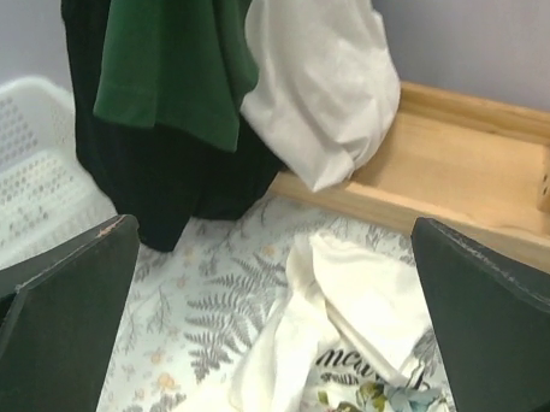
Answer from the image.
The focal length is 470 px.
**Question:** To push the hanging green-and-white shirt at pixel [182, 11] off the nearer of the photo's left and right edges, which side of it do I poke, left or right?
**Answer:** right

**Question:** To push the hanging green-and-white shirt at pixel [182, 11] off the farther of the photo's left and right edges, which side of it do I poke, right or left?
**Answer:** left

